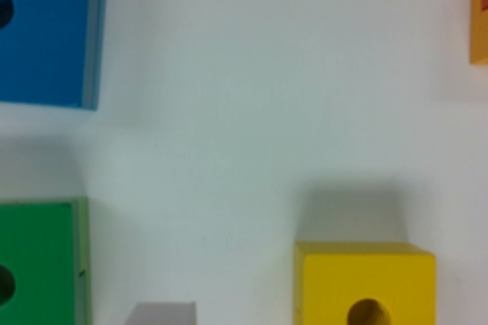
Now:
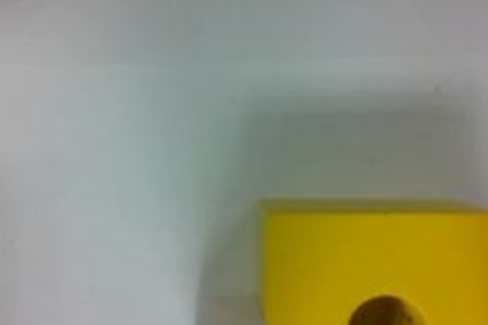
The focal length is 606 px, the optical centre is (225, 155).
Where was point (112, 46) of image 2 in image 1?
[201, 151]
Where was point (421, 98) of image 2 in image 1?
[383, 182]
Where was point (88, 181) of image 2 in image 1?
[186, 230]
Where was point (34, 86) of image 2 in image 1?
[156, 174]
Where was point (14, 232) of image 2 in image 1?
[144, 259]
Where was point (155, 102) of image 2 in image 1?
[226, 184]
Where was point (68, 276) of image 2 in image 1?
[174, 285]
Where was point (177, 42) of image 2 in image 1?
[239, 149]
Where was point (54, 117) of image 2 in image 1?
[167, 193]
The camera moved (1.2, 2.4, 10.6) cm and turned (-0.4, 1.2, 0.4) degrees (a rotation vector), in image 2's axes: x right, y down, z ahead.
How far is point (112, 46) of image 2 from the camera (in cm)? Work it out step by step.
In image 1: (201, 151)
Lens distortion: small
Corrected for the turn = (201, 151) rotated by (0.4, -1.2, -0.4) degrees = (188, 147)
Parallax in y = 147 - 46 = 101 px
Pixels from centre = 147 - 155 = -8 px
Depth = (focal length × move down - pixels from centre × move ahead) / parallax = (606 × 2.4 - (-8) × 10.6) / 101 = (1454.4 - (-84.8)) / 101 = 1539.2 / 101 = 15.2 cm
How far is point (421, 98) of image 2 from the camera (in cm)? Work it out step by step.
In image 1: (383, 182)
Lens distortion: small
Corrected for the turn = (383, 182) rotated by (0.4, -1.2, -0.4) degrees = (370, 177)
Parallax in y = 177 - 98 = 79 px
Pixels from centre = 177 - 155 = 22 px
Depth = (focal length × move down - pixels from centre × move ahead) / parallax = (606 × 2.4 - 22 × 10.6) / 79 = (1454.4 - 233.2) / 79 = 1221.2 / 79 = 15.5 cm
